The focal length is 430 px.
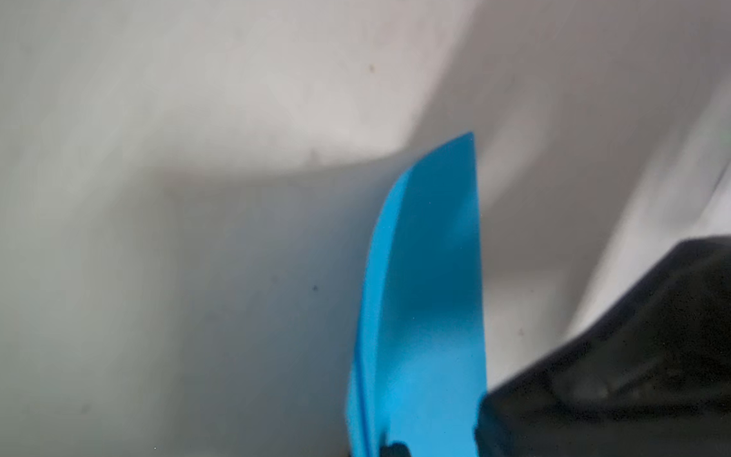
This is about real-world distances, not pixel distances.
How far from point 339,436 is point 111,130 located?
0.069 metres

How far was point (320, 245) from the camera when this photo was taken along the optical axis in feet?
0.226

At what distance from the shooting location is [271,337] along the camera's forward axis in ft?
0.231

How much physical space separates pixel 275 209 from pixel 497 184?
0.050 m

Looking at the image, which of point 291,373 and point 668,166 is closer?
point 291,373

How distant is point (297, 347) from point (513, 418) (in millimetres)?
45

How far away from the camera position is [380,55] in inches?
2.42

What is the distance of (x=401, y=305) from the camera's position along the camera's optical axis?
0.279ft

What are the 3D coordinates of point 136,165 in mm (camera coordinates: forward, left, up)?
(49, 25, 7)

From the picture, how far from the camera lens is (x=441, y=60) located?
2.68 inches

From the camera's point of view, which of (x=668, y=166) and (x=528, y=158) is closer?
(x=528, y=158)

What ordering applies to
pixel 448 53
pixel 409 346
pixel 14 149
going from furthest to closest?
pixel 409 346 > pixel 448 53 > pixel 14 149

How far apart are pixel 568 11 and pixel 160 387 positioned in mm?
94

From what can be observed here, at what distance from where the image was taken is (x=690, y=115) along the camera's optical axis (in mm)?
137

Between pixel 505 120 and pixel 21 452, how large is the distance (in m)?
0.087

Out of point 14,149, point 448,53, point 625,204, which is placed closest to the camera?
point 14,149

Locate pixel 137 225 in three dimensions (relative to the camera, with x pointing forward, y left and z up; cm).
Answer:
(5.2, 2.6, 0.0)

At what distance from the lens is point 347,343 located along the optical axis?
0.082 meters

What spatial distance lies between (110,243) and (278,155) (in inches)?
0.85

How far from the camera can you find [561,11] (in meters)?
0.082

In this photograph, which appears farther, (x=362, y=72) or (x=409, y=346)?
(x=409, y=346)

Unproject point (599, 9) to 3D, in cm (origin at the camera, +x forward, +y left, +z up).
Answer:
(8.9, -5.0, 4.4)

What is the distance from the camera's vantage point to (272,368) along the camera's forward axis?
0.073m
